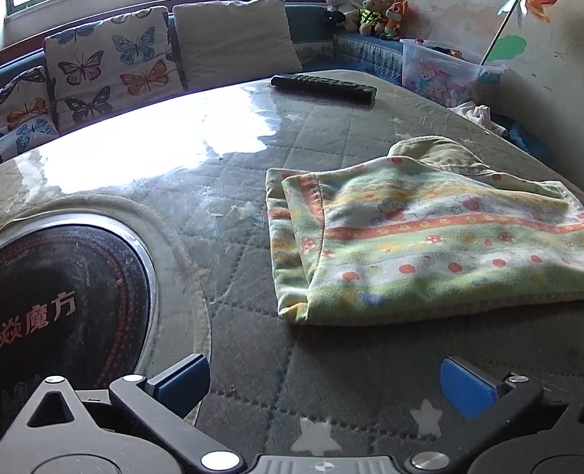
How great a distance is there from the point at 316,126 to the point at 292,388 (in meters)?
0.326

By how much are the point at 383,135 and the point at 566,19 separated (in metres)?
1.344

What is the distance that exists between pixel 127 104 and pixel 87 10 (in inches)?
41.84

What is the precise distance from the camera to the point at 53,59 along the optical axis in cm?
120.3

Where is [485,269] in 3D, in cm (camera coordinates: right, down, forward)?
(12.4, 1.9, 20.7)

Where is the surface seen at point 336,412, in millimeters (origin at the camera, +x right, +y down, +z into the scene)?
(21, 88, 164)

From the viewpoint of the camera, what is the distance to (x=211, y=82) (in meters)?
1.593

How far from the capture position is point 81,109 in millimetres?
1325

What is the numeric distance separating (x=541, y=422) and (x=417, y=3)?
2.042 meters

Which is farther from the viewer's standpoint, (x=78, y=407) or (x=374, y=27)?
(x=374, y=27)

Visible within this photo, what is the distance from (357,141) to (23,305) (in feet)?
1.201

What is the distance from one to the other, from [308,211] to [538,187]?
9.75 inches

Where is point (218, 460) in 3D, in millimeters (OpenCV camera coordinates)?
(-15, 43, 59)

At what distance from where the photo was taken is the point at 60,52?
1.204m

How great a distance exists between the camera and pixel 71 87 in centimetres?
128.1

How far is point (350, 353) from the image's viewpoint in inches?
7.53

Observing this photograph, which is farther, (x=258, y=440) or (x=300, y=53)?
(x=300, y=53)

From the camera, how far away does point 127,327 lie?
20.4 cm

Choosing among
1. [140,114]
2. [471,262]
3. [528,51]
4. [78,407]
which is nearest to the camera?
[78,407]

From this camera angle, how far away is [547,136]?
1219 millimetres

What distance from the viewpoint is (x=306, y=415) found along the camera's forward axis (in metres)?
0.163

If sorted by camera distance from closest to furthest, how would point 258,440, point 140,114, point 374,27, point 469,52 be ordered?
point 258,440, point 140,114, point 469,52, point 374,27

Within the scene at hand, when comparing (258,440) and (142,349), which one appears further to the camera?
(142,349)
